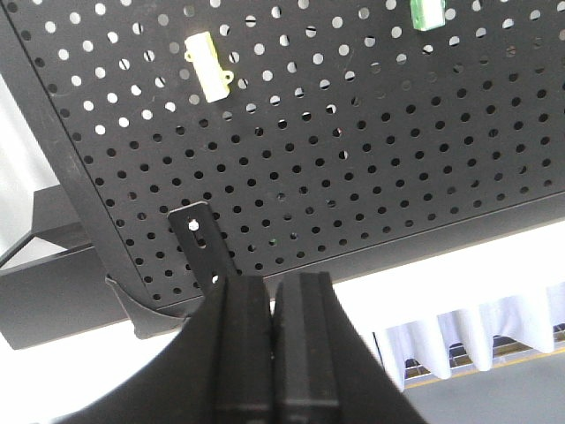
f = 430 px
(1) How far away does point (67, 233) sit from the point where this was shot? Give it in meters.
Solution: Looks like 0.354 meters.
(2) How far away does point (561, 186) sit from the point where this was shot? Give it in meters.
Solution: Looks like 0.293 meters.
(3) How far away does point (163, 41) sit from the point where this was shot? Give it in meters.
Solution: Looks like 0.253 meters.
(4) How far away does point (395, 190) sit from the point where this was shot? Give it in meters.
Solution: Looks like 0.290 meters.
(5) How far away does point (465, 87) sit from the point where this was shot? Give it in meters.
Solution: Looks like 0.266 meters.
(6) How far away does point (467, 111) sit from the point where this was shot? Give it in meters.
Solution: Looks like 0.271 meters.
